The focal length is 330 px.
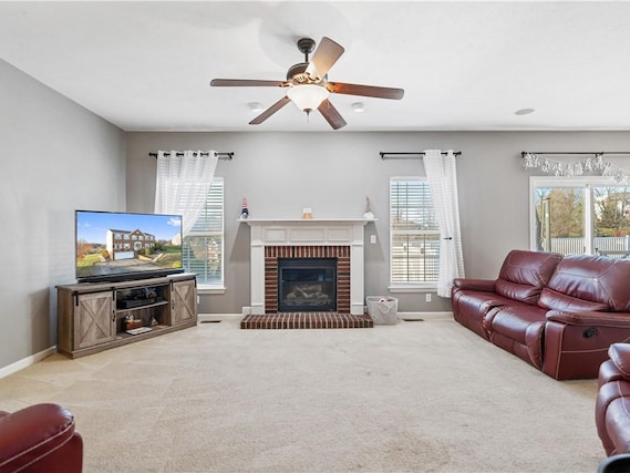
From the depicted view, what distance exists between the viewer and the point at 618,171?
4.85 m

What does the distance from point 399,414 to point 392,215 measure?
3.13 meters

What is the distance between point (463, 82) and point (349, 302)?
3019 millimetres

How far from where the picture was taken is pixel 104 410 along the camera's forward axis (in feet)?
7.31

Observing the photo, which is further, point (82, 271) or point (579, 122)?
point (579, 122)

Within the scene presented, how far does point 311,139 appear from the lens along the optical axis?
15.8 ft

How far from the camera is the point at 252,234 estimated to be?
15.3 feet

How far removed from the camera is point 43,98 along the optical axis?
10.6ft

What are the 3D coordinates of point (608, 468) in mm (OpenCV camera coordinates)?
(675, 533, 770)

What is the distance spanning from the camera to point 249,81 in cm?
232

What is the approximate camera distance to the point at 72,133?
3667 millimetres

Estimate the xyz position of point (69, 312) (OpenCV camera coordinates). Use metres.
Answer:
(-2.41, 0.75, 3.16)

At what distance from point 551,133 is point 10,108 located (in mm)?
6533

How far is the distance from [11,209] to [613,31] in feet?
16.9

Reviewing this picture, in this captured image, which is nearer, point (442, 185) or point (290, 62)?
point (290, 62)

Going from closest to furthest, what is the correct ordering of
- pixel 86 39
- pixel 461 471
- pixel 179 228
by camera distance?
1. pixel 461 471
2. pixel 86 39
3. pixel 179 228

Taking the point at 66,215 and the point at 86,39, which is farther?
the point at 66,215

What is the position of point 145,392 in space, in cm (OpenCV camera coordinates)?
(-130, 120, 249)

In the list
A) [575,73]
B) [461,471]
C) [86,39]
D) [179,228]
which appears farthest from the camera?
[179,228]

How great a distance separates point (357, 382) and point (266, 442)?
100 cm

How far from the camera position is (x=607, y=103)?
3.90 metres

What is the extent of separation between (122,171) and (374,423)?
180 inches

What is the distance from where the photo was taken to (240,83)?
7.76 feet
